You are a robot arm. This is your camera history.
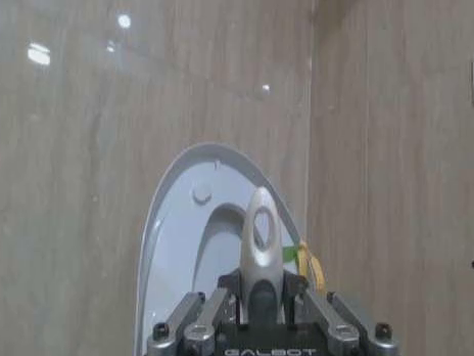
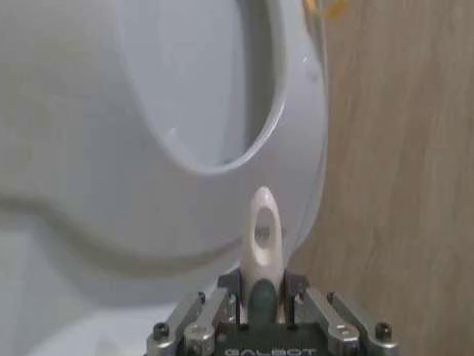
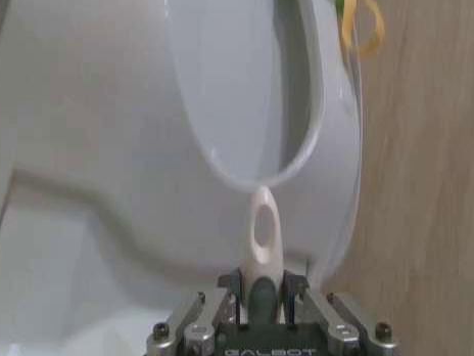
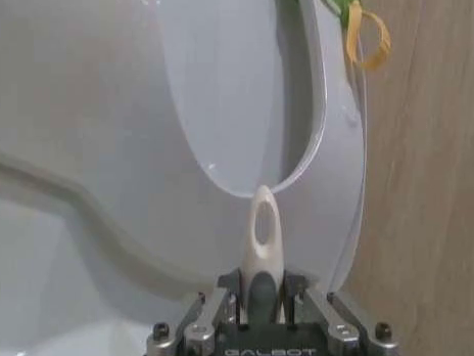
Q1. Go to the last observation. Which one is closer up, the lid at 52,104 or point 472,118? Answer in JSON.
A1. {"value": "lid at 52,104"}

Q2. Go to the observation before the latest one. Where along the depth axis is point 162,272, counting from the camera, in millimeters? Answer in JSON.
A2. {"value_mm": 291}

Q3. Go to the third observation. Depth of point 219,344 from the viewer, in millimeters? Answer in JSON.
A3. {"value_mm": 126}

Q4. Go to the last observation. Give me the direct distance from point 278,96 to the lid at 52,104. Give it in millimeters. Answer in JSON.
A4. {"value_mm": 292}

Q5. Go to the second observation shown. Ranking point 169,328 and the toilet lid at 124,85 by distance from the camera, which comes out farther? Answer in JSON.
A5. {"value": "toilet lid at 124,85"}

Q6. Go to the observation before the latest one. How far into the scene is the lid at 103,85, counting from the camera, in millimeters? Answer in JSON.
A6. {"value_mm": 217}

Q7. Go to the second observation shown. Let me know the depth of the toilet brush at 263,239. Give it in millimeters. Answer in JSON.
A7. {"value_mm": 204}

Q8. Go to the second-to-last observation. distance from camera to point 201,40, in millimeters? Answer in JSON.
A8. {"value_mm": 352}

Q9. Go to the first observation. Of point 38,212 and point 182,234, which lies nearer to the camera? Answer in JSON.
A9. {"value": "point 182,234"}

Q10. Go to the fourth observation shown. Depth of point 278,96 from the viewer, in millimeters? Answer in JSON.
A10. {"value_mm": 437}

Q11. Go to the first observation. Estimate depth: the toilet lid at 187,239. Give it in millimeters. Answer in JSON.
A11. {"value_mm": 595}

